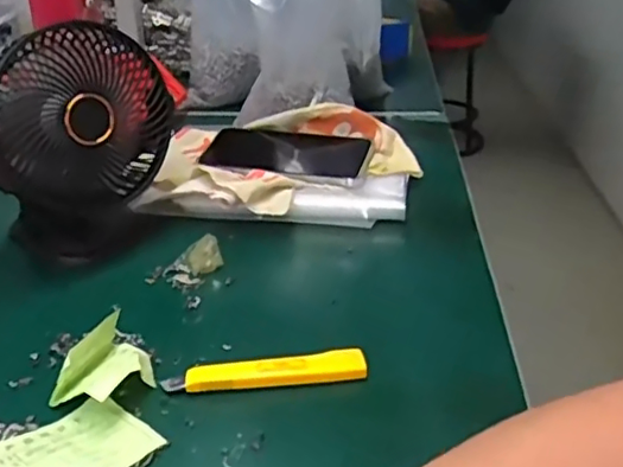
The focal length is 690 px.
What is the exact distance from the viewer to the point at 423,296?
537 millimetres

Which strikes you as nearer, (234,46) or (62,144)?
(62,144)

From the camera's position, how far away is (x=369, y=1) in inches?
31.72

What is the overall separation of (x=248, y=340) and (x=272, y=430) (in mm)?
95

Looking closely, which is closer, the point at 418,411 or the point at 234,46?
the point at 418,411

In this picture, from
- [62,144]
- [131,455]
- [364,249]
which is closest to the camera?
[131,455]

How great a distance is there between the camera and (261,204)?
58.8cm

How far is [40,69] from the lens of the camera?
52.9 cm

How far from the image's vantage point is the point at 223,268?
0.560m

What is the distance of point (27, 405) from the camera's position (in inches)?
16.48

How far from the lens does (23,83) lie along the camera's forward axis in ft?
1.726

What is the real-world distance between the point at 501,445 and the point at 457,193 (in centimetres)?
38.9

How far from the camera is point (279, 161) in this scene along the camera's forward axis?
0.766 metres

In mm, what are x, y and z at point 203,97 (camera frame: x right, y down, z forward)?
(-140, -177, 880)

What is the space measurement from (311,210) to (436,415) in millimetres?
245

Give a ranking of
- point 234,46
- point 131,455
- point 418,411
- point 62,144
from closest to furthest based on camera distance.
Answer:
point 131,455
point 418,411
point 62,144
point 234,46

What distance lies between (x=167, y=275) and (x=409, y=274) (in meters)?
0.197

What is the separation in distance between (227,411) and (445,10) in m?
2.195

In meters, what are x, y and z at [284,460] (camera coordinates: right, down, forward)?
(-0.015, 0.126, 0.384)

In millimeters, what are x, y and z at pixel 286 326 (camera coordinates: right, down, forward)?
(-18, 67, 497)

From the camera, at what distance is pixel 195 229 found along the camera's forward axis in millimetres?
607

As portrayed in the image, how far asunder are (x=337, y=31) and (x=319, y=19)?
0.033 meters

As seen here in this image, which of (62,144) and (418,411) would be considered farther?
(62,144)
